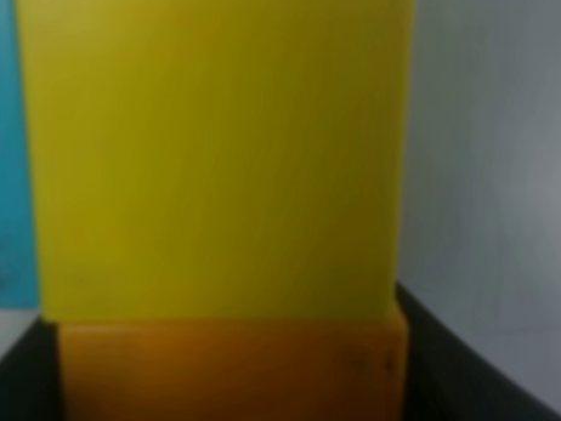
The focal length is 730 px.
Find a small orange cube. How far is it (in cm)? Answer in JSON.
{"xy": [231, 371], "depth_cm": 8.6}
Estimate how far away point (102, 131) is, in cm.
7.7
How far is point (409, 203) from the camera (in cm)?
12.3
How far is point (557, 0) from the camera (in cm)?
11.3
